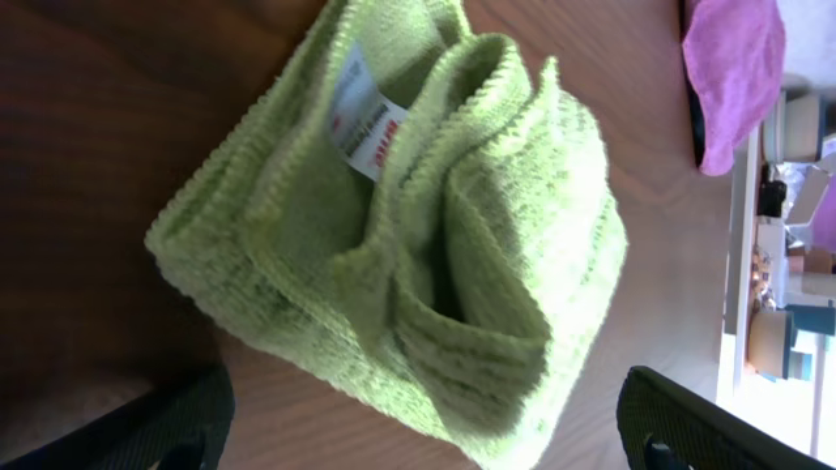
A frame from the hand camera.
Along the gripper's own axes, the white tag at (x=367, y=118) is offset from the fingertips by one inch to the left, two inches up and two inches forward.
